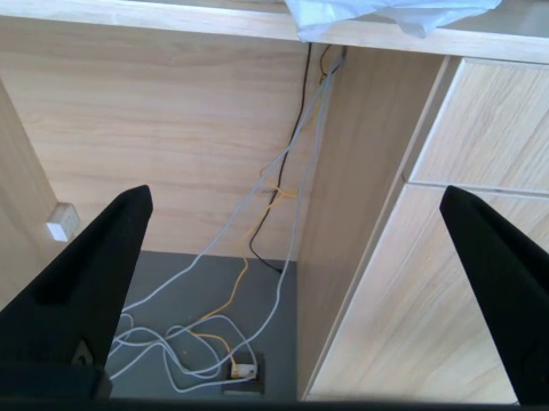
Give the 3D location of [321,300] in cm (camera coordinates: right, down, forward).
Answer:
(9.2, 18.5, 73.5)

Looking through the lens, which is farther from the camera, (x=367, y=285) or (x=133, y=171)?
(x=133, y=171)

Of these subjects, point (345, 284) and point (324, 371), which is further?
point (324, 371)

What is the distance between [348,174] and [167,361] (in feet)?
2.479

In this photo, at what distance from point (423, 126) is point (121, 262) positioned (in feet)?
0.986

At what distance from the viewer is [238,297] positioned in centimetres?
115.5

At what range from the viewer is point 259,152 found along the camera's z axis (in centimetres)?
95.8

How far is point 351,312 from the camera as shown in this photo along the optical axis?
53.9 centimetres

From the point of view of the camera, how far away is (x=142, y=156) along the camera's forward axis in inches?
39.01

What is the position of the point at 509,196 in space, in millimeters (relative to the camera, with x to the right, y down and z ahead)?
(223, -8, 365)

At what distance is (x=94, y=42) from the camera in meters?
0.790

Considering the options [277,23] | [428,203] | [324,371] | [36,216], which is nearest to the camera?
[277,23]

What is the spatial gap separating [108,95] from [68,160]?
0.252 m

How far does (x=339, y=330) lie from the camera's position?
1.922 ft

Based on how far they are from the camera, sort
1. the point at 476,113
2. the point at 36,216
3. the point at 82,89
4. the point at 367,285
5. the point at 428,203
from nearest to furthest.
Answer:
the point at 476,113 → the point at 428,203 → the point at 367,285 → the point at 82,89 → the point at 36,216

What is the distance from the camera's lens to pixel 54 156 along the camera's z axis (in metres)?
1.002

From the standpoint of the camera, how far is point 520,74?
278 mm

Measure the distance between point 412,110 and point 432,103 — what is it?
0.127 feet

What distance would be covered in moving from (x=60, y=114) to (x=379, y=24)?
2.893ft

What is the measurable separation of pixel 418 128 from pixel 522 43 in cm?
9.8

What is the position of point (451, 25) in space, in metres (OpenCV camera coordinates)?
(0.120, -0.122, 0.263)

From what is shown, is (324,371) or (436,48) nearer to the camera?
(436,48)

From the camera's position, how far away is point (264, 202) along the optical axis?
1077mm
